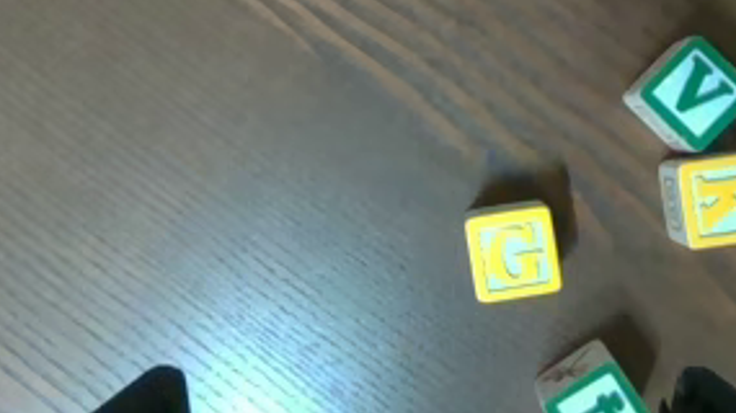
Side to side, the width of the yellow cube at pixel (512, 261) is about 2.9 cm.
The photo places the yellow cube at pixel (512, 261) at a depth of 29.3 cm.
